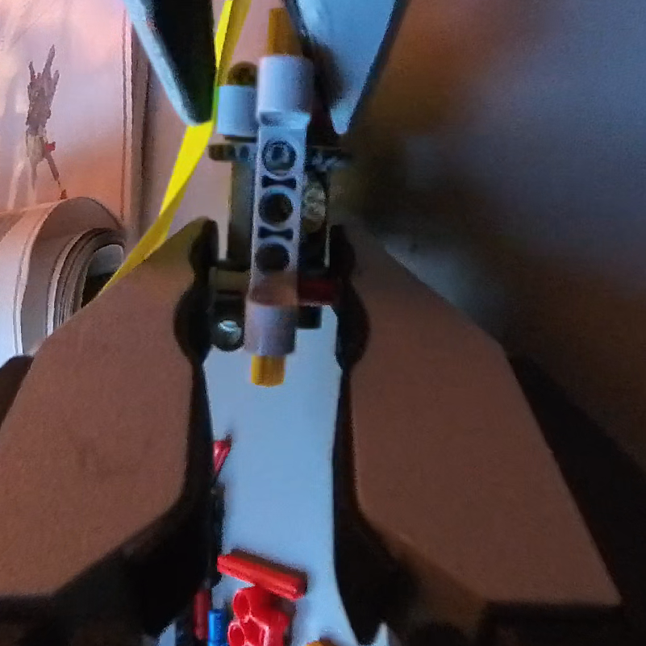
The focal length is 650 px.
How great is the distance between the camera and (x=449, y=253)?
0.138 meters

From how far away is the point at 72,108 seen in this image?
26.4 cm

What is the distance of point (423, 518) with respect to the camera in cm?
7.4

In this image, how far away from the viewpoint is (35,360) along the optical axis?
91mm

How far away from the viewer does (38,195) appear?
28.8cm

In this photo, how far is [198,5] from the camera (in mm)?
102

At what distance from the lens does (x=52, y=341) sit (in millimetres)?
94

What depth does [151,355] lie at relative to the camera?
0.093 m
